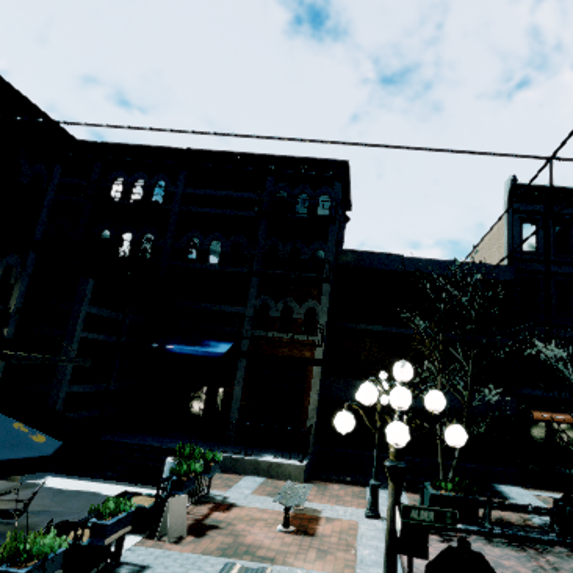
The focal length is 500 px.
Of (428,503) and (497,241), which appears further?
(497,241)

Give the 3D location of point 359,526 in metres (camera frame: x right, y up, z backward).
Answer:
(1.91, -5.74, -13.08)

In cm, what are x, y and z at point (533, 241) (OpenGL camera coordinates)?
(1218, 225, -2325)

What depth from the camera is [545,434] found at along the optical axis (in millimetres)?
21879

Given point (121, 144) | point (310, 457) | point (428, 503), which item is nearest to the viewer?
point (428, 503)

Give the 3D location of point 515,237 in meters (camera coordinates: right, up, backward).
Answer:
(11.39, 2.50, -23.42)

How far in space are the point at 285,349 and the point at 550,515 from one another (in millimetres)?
10580

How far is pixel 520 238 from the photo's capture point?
76.6ft

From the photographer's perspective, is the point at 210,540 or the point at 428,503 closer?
the point at 210,540

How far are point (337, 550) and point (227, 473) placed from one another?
7319mm

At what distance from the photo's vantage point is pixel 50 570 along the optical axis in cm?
720

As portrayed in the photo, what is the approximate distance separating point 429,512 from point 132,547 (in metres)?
7.00

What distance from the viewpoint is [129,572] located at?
31.0 ft

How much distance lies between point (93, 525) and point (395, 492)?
16.9ft

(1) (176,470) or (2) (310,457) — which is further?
(2) (310,457)

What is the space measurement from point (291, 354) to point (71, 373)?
782 cm

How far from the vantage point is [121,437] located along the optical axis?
19.9 meters

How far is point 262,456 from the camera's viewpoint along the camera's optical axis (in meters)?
18.2

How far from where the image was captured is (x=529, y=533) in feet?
45.1

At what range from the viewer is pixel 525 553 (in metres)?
12.5

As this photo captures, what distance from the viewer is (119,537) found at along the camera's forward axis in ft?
32.4

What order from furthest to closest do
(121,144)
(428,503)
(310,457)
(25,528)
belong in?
1. (121,144)
2. (310,457)
3. (428,503)
4. (25,528)

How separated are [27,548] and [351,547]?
278 inches
